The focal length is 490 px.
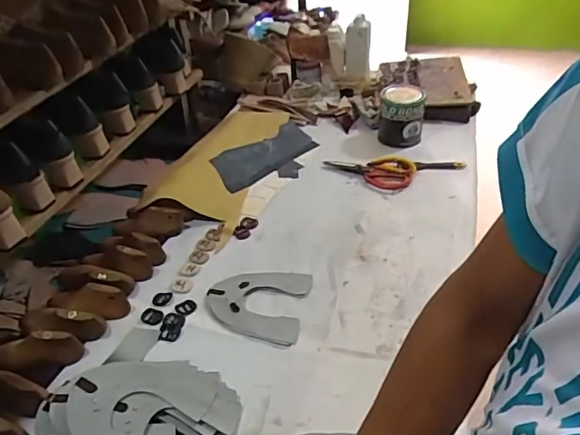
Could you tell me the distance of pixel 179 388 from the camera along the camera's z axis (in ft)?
2.161

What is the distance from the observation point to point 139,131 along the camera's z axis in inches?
45.88

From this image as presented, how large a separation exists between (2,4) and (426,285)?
123.8 cm

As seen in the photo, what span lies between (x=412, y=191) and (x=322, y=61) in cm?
65.5

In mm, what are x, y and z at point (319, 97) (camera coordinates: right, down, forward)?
(87, -360, 1454)

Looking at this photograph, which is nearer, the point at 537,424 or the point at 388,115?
the point at 537,424

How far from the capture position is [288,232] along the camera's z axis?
0.968 metres

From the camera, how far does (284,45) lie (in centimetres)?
222.3

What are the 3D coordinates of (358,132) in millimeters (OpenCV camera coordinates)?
(180, -224, 1284)

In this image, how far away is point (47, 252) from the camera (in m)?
1.187

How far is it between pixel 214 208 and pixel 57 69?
388 mm

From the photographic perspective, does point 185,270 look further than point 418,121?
No

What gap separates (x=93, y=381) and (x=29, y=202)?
1.338 ft

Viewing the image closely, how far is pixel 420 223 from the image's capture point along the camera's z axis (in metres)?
0.957

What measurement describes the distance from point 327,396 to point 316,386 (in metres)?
0.021

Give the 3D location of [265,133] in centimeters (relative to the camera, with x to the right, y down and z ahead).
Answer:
(-6.4, -21.9, 126.7)

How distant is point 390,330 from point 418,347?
0.414 metres

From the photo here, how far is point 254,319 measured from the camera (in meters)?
0.788

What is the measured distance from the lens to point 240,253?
3.040 feet

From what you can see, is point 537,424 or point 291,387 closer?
point 537,424

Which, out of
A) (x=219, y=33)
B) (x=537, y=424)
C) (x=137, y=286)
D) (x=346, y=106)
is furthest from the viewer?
(x=219, y=33)

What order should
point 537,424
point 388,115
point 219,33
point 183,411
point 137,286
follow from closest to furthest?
point 537,424 < point 183,411 < point 137,286 < point 388,115 < point 219,33

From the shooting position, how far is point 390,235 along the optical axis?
948mm
